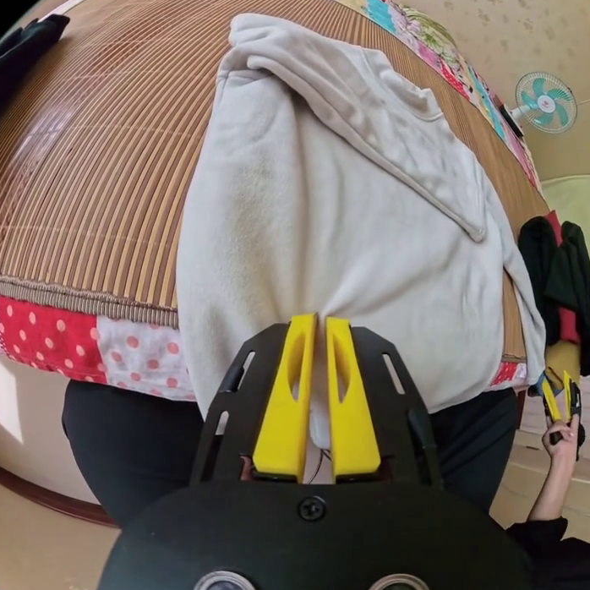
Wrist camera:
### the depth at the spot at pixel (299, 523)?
3.7 cm.

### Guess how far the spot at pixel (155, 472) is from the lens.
14.7 cm.

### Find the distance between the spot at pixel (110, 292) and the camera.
13.2 cm.

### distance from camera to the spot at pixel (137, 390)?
15.7 cm.

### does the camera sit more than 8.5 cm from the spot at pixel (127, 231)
Yes.

